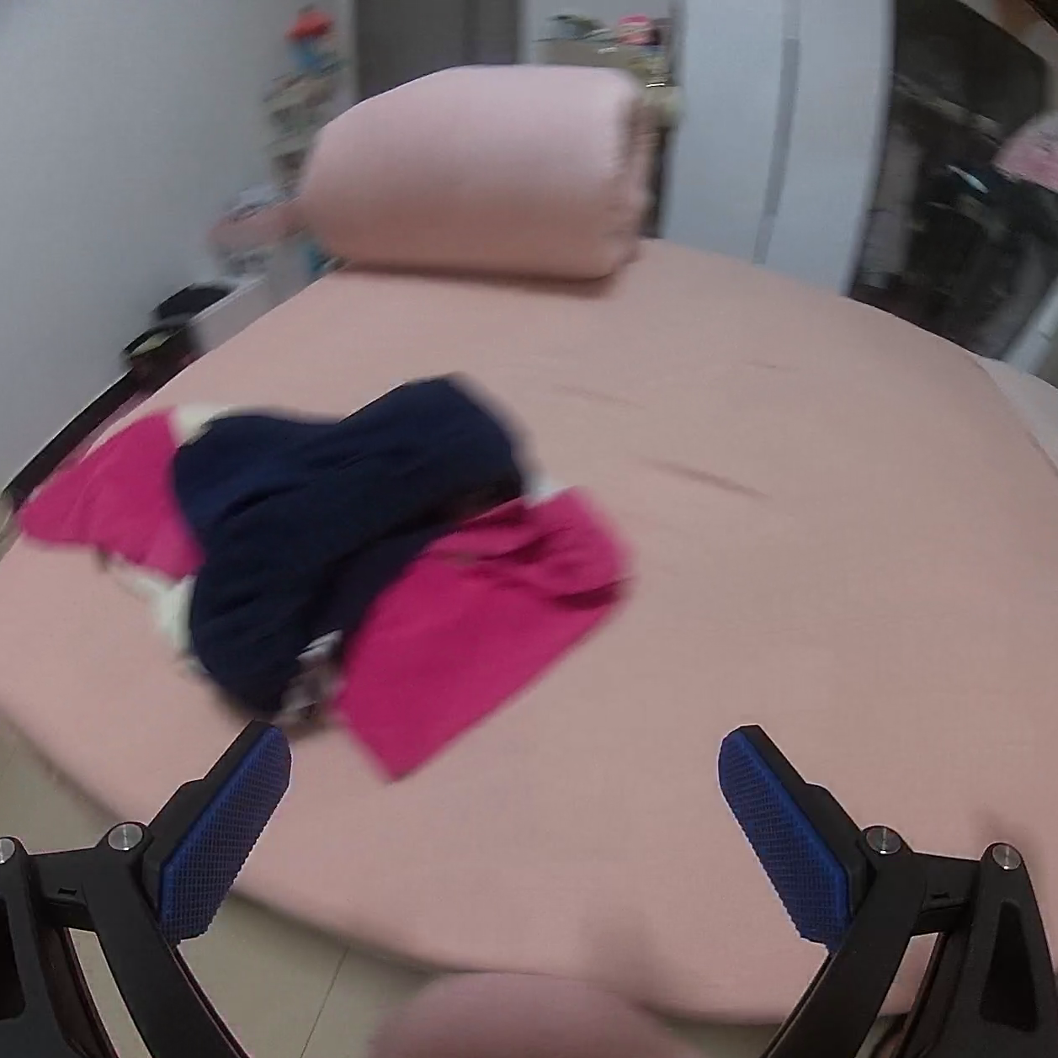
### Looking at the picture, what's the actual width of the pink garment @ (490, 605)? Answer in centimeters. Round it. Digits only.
11

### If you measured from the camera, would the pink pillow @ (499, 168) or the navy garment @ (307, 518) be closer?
navy garment

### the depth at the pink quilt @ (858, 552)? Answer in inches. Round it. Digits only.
15

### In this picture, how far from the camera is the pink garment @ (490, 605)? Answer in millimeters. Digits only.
328

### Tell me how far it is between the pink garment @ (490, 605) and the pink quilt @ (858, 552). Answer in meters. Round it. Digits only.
0.34

